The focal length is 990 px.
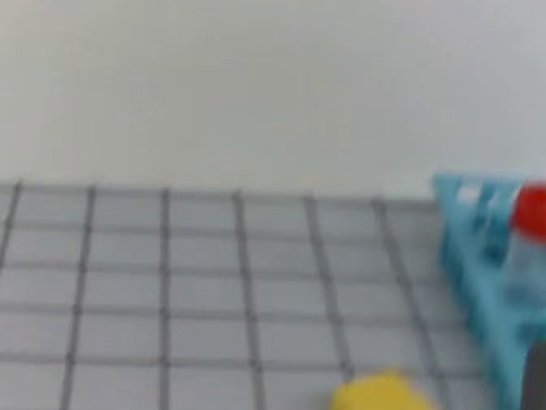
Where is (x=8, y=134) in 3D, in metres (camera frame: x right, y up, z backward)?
(-0.171, 0.046, -0.633)

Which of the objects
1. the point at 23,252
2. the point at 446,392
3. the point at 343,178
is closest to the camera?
the point at 446,392

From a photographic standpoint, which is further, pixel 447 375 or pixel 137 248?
pixel 137 248

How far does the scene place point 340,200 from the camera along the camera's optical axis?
2.260ft

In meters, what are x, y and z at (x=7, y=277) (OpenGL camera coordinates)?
(-0.155, -0.042, -0.572)

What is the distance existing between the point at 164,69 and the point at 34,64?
81 mm

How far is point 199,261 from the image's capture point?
0.610 meters

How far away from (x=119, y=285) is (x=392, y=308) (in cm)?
16.1

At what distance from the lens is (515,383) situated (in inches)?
18.53

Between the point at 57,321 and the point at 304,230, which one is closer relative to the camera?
the point at 57,321

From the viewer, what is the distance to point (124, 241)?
0.616 meters

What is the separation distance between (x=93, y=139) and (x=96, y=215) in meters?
0.051

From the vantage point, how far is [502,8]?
0.626m

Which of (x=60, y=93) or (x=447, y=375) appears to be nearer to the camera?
(x=447, y=375)

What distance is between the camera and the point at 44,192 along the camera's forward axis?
65.3cm

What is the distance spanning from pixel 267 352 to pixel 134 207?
0.521 feet

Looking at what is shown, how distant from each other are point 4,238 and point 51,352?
11.0 centimetres

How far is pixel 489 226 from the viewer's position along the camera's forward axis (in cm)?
57.8

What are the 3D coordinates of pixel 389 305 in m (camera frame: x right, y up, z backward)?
(0.069, -0.059, -0.594)

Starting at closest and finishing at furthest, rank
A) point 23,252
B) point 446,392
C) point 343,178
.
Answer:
point 446,392 → point 23,252 → point 343,178

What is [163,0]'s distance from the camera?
59.6 centimetres

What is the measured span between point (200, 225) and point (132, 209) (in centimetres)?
4.7

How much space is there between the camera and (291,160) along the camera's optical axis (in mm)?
669
